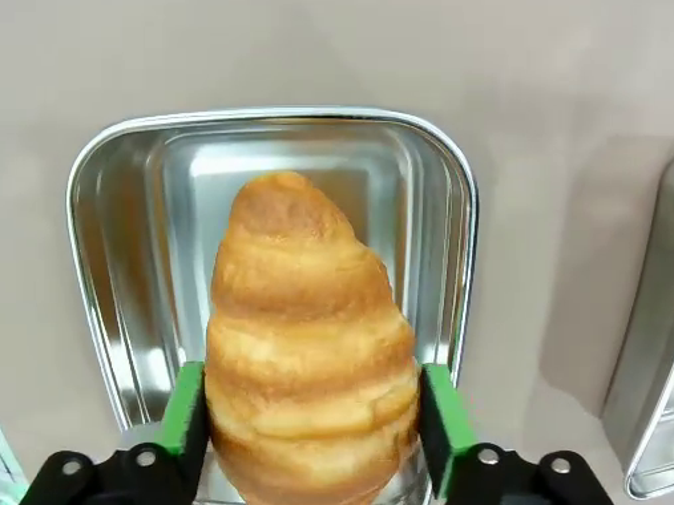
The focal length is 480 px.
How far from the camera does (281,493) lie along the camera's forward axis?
0.369 feet

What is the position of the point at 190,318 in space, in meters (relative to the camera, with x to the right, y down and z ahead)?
(-0.066, 0.030, 0.212)

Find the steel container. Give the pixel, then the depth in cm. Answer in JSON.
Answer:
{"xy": [101, 251], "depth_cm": 15.5}

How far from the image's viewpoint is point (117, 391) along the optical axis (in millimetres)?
165

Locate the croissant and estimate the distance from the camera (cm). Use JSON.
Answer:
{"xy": [310, 359], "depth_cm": 10.9}

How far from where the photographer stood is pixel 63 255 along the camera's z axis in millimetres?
204

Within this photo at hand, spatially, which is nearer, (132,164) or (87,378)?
(132,164)

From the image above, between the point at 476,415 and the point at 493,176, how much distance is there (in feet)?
0.413

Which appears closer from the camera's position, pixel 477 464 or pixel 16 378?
pixel 477 464

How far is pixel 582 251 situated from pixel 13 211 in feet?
0.881

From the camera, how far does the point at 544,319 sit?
0.713 ft

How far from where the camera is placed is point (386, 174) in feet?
0.615

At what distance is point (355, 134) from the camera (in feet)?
0.599

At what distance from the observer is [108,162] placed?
148mm

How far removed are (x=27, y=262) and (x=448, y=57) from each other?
0.214m

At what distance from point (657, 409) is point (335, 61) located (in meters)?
0.203

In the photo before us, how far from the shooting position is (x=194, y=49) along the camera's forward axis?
0.172 meters

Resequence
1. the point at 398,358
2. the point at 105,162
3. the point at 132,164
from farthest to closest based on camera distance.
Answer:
the point at 132,164 > the point at 105,162 > the point at 398,358

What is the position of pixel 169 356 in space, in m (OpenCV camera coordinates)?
(-0.078, 0.049, 0.214)
